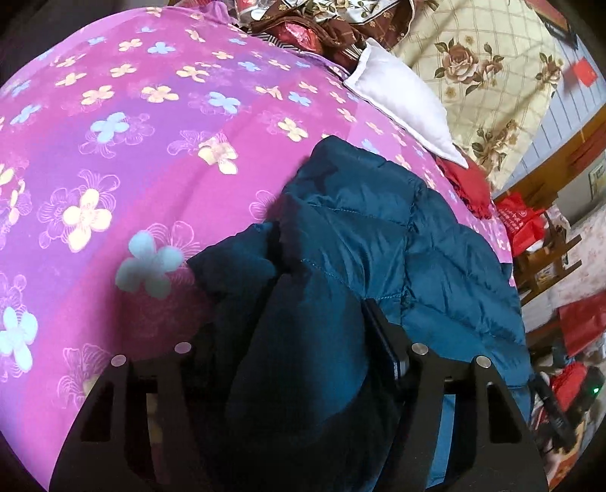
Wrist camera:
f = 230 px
depth check: point column 257, row 347 beyond point column 464, row 179? Return a boolean.

false

How much distance separates the camera from point column 400, row 142? Roughly is fine. Answer in a sentence.

The camera sees point column 400, row 142 at a depth of 42 centimeters.

Report the depth value at point column 309, row 198. Roughly is fine. Answer in a sentence.

The camera depth at point column 309, row 198 is 14 centimeters.

Is point column 334, row 422 less than 4 centimeters from the camera? Return a boolean.

false

Measure how far point column 334, row 422 and point column 409, row 153 are from each other. Roughly is fine. Answer in a sentence.

The real-world distance between point column 334, row 422 and point column 409, row 153 is approximately 48 centimeters.

Which is nearer to the camera, would you say: point column 409, row 153 or point column 317, row 399? Answer in a sentence.

Between point column 409, row 153 and point column 317, row 399, the one more in the foreground is point column 317, row 399.

Let me check the distance from point column 309, row 198 to point column 257, row 347. Roughly is fine. Answer in a sentence.

Measured in 3D, the distance from point column 309, row 198 to point column 257, row 347 is 9 centimeters.

Distance of point column 317, row 399 relative to point column 464, row 179? Roughly is fine. Answer in a sentence.

A straight line from point column 464, row 179 to point column 317, row 399 would be 69 centimeters long.

